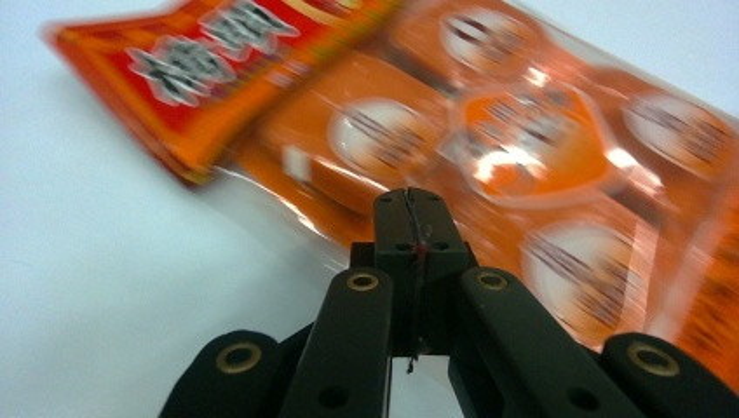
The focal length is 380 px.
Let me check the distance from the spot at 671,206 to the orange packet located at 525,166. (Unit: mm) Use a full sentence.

The spot at 671,206 and the orange packet located at 525,166 sit about 55 mm from each other.

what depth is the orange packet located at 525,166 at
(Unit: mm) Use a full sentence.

Along the camera's viewing axis, the orange packet located at 525,166 is 143 mm out.

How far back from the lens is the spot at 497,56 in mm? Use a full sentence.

The z-distance from the camera to the spot at 497,56 is 175 mm.

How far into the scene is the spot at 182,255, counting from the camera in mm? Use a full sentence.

The distance from the camera to the spot at 182,255 is 134 mm.

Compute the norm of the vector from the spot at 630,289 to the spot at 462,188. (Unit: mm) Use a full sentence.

A straight line from the spot at 630,289 to the spot at 462,188 would be 61 mm long.

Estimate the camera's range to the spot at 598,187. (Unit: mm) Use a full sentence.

In camera coordinates, the spot at 598,187 has a depth of 141 mm.

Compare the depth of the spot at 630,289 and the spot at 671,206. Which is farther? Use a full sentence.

Comparing the spot at 671,206 and the spot at 630,289, the more distant object is the spot at 671,206.

